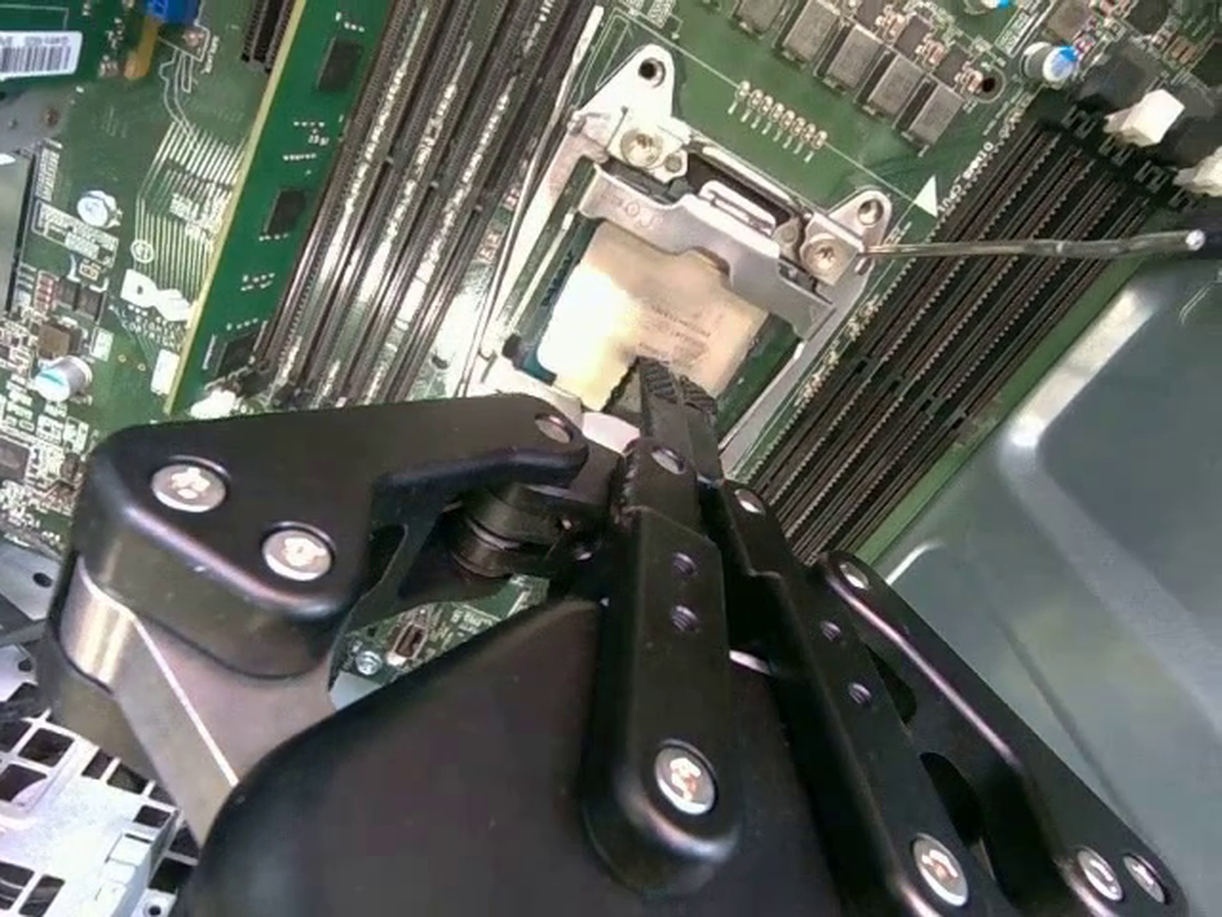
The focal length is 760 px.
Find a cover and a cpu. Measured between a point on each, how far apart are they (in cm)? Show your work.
Cover: at (716, 201), depth ~ 16.1 cm
Cpu: at (640, 308), depth ~ 16.9 cm
Gap across the image ~ 2.7 cm
Depth gap = 16.9 - 16.1 = 0.8 cm
Total distance = sqrt(gap across the image**2 + depth gap**2) = sqrt(2.7**2 + 0.8**2) = 2.8 cm
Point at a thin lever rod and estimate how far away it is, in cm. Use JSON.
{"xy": [1032, 247], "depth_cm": 12.1}
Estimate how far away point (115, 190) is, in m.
0.16
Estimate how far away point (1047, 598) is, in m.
0.16
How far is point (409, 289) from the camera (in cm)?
17.3
